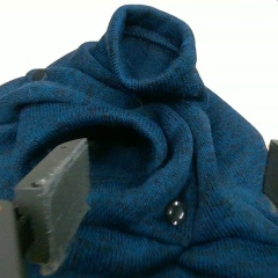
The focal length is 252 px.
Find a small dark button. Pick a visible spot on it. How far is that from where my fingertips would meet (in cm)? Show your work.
Where the fingertips would meet: at (176, 155), depth: about 11.4 cm
Small dark button: at (175, 213), depth: about 12.8 cm
Forward = object depth - fingertip depth = 12.8 - 11.4 = 1.4 cm
Right of the fingertips: about 0.1 cm
Down from the fingertips: about 3.1 cm
Straight-line distance = sqrt(forward^2 + right^2 + down^2) = sqrt(1.4^2 + 0.1^2 + 3.1^2) = 3.4 cm
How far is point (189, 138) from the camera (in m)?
0.140
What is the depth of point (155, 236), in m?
0.122
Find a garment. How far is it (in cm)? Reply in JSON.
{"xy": [141, 151], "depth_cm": 14.8}
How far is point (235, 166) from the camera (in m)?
0.165
